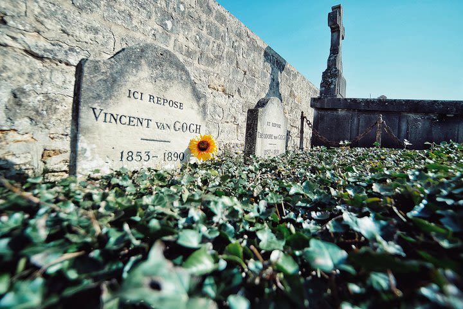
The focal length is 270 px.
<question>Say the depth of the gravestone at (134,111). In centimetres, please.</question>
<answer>120.9 cm</answer>
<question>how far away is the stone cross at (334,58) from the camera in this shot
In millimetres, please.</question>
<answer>3319 mm</answer>
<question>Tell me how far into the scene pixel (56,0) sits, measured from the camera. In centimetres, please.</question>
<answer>121.4 cm</answer>
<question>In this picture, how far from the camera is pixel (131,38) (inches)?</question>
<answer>56.8 in</answer>
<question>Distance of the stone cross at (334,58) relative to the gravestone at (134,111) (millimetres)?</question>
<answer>2890 mm</answer>
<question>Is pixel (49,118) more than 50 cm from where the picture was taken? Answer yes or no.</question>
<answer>yes</answer>
